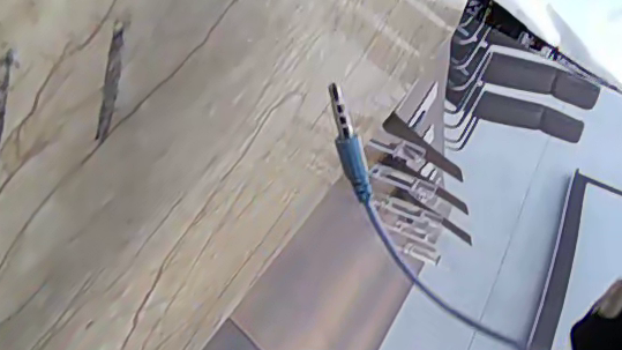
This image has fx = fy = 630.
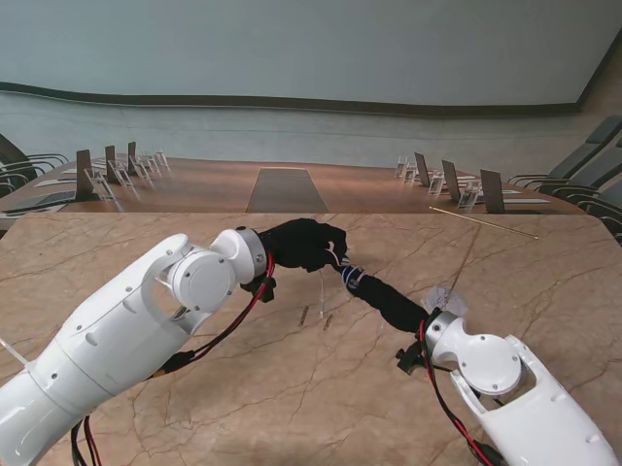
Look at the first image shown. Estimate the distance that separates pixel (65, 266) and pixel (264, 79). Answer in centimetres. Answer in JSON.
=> {"estimate_cm": 16}
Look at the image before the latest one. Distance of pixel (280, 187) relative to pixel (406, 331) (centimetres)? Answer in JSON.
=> {"estimate_cm": 25}
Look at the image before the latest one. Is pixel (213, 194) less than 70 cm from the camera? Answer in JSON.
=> {"estimate": true}
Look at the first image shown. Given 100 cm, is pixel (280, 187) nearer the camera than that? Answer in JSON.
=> {"estimate": true}
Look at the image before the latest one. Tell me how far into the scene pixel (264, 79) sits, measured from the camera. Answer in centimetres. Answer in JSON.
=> {"estimate_cm": 39}
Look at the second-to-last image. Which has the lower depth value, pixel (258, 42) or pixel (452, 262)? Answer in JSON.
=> {"estimate": "pixel (258, 42)"}
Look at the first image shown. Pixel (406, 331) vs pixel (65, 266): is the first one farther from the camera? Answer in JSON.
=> {"estimate": true}
